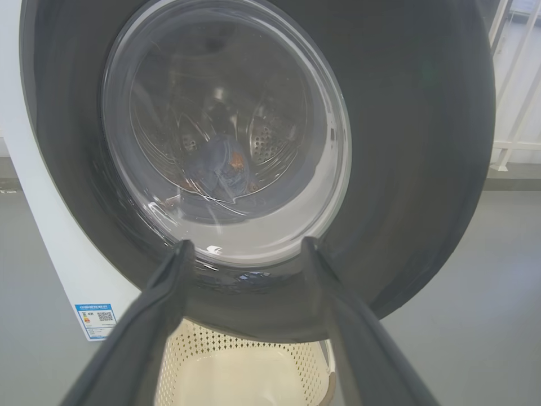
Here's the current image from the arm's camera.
[request] Camera-to-pixel column 514, row 356 range, in inches?
[reply] 25.2 inches
[request] Please report the distance between the lens and pixel column 500, row 157. (Unit: inches)
[reply] 61.2 inches
[request] From the camera, how far is pixel column 23, row 145, in inches?
[reply] 13.6 inches
